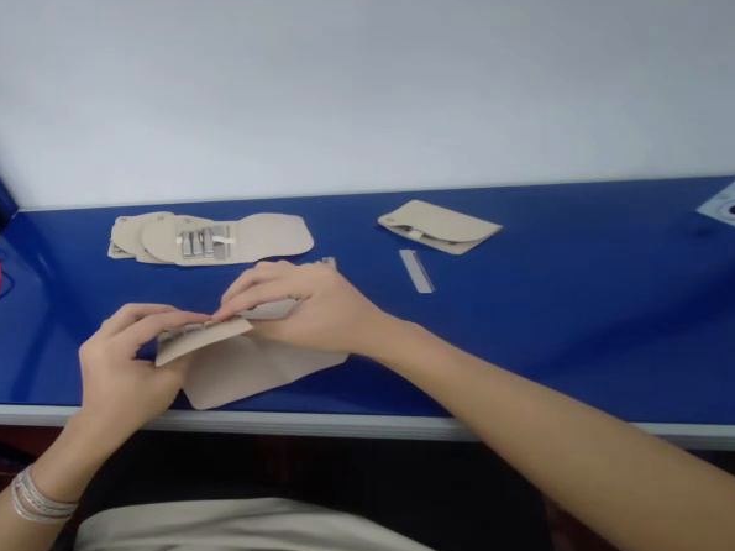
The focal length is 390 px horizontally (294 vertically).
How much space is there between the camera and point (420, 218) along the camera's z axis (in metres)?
0.523

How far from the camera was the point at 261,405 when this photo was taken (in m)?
0.290

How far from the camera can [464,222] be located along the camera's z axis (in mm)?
530

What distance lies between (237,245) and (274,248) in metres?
0.042

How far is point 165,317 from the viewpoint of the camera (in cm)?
24.6

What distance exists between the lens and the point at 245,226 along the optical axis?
1.556 feet

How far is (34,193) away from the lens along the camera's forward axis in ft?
1.392

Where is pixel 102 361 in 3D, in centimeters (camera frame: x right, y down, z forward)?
(-15.4, 7.2, 20.3)

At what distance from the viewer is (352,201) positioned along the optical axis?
0.543m

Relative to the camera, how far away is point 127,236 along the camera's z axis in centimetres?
39.8

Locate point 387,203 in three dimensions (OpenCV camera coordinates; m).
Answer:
(0.019, -0.115, 0.546)

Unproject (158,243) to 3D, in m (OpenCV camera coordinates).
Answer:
(-0.219, -0.053, 0.402)

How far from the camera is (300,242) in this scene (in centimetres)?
46.9
